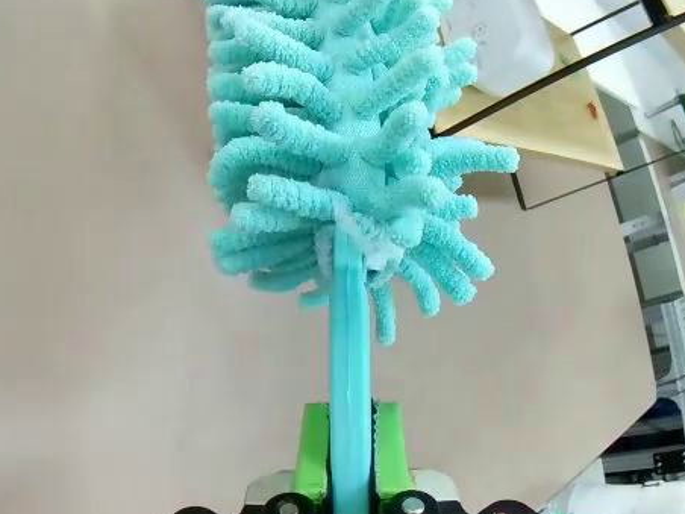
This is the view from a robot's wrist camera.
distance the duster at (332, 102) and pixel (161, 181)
roughly 316 mm
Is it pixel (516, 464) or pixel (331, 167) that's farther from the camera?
pixel (516, 464)
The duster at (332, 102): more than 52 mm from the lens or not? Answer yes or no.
yes
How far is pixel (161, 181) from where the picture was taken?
roughly 412 mm
